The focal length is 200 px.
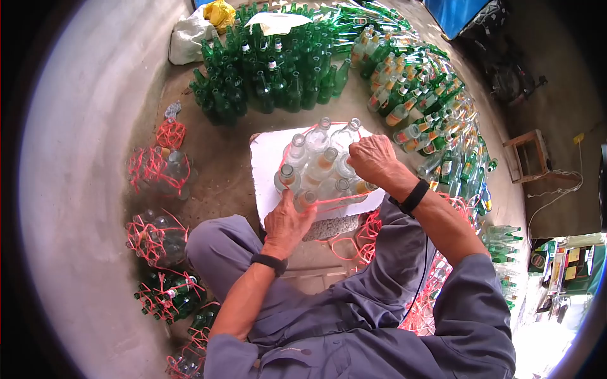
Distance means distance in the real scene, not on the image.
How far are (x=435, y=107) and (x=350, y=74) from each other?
0.551m

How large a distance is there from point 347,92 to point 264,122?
1.533 feet

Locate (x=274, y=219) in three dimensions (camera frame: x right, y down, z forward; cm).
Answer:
(-8.8, 6.3, 40.3)

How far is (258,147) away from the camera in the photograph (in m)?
0.632

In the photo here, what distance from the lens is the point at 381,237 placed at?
18.96 inches

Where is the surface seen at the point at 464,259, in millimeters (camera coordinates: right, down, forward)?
(227, 107, 221)

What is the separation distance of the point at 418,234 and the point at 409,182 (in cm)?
17.1

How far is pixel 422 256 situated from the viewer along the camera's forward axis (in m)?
0.386

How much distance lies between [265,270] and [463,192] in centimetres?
116.5

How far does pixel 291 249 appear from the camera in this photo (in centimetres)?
38.2

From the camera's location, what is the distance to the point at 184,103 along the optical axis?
2.639ft

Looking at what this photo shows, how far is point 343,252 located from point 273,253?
0.507 metres

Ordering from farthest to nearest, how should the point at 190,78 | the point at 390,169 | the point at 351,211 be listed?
the point at 190,78 > the point at 351,211 > the point at 390,169

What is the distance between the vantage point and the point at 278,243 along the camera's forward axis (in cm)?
38.2

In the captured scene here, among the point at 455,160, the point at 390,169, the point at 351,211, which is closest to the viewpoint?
the point at 390,169

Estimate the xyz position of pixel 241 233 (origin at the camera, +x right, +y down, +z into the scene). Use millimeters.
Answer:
(-164, 97, 399)

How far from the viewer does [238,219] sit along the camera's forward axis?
0.541 meters

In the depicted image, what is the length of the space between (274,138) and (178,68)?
93.0 cm

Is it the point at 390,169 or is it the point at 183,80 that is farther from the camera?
the point at 183,80

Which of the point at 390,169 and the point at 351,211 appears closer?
the point at 390,169

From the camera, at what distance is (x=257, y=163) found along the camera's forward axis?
624 millimetres

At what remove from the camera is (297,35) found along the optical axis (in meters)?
0.743

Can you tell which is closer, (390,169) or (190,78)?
(390,169)
